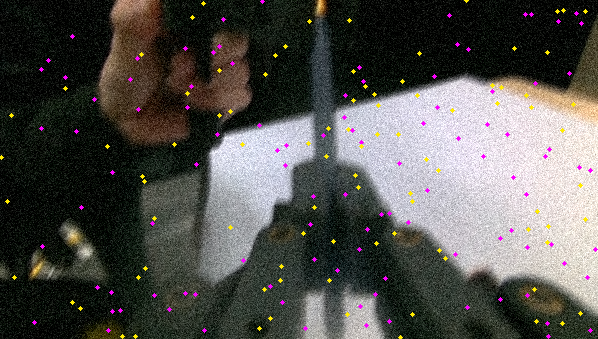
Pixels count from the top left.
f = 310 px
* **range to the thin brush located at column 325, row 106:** 9.3 cm.
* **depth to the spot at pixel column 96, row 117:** 25.1 cm.
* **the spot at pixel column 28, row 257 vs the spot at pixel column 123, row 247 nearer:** The spot at pixel column 123, row 247.
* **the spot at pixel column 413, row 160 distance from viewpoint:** 38.1 cm.
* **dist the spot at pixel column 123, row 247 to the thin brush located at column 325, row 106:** 42.3 cm.
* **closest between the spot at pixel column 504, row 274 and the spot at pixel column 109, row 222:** The spot at pixel column 504, row 274.
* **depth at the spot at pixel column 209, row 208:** 37.1 cm.
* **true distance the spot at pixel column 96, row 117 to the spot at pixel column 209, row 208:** 16.1 cm.
